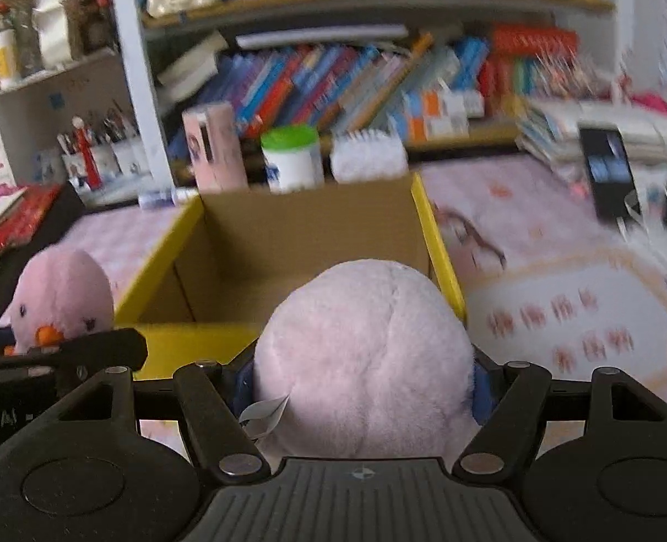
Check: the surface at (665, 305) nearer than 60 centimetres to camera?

Yes.

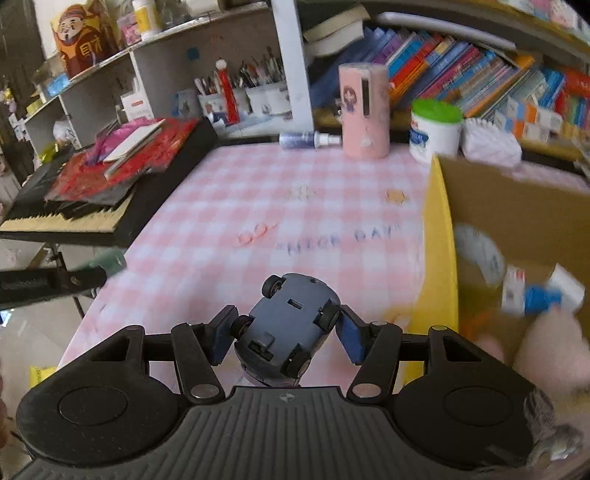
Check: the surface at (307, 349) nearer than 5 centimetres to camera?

No.

